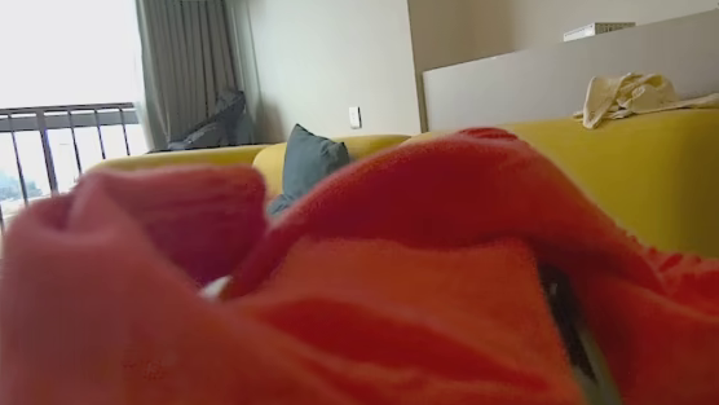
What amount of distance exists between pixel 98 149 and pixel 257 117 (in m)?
0.832

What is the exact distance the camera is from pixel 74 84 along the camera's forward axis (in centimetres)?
342.2

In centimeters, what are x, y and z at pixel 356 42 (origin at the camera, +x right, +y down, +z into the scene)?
(-0.7, -57.7, 233.8)

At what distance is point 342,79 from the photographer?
2.469 meters

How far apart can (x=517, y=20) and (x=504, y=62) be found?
0.401 meters

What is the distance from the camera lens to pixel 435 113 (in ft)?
6.420

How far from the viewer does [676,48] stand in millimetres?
1122

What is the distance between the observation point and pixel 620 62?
125.9 centimetres

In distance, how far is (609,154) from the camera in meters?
1.039

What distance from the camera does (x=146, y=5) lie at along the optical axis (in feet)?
10.899

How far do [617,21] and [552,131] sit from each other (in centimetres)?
59.4

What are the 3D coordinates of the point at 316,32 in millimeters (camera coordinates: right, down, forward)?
(-161, -668, 2595)

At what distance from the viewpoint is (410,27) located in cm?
203.8

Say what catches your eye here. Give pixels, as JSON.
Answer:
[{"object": "red garment", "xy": [410, 392]}]
